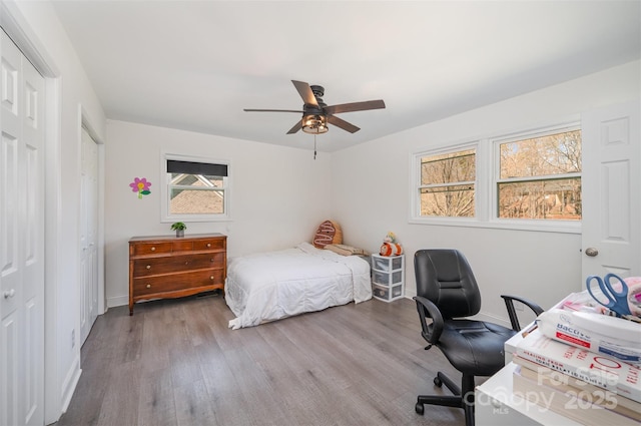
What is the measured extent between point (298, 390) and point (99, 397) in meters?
1.36

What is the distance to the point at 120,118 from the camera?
11.2 feet

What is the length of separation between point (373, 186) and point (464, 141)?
1555 mm

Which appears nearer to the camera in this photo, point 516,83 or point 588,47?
point 588,47

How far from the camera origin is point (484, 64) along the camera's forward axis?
2117mm

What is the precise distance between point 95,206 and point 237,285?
1.89 meters

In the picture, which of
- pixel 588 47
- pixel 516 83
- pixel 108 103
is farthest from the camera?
pixel 108 103

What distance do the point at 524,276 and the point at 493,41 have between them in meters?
2.23

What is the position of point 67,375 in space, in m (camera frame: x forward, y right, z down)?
(1.78, -1.72, 1.11)

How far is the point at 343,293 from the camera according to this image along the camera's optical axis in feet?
11.5

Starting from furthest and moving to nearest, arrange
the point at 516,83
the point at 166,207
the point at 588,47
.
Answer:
1. the point at 166,207
2. the point at 516,83
3. the point at 588,47

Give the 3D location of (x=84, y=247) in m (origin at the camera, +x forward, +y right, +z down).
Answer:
(2.52, -2.28, 0.33)

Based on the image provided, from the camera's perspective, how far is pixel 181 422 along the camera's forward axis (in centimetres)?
160

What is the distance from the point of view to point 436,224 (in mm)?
3486

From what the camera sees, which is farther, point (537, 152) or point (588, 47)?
point (537, 152)

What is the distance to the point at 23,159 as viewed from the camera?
1285 millimetres

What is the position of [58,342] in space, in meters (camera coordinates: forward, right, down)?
(1.62, -1.62, 0.80)

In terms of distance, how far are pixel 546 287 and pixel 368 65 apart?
8.77 ft

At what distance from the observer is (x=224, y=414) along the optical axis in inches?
65.7

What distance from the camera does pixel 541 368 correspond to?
737 mm

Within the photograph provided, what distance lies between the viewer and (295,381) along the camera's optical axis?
199 cm

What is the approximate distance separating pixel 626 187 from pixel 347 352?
8.41 feet

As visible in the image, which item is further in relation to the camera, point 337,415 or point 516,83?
point 516,83
